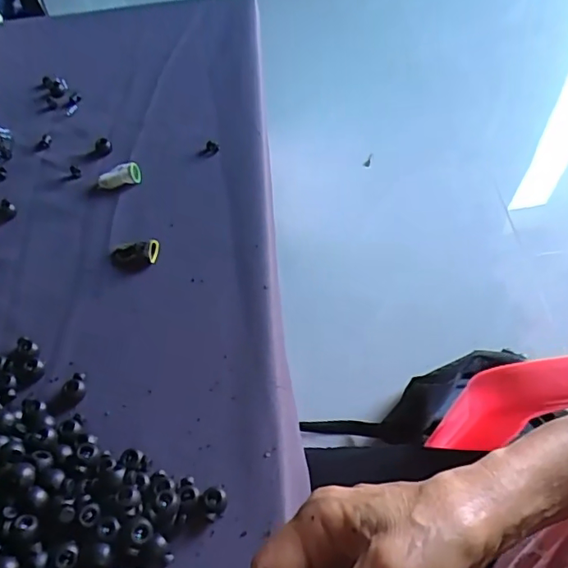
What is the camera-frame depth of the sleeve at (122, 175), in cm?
46.5
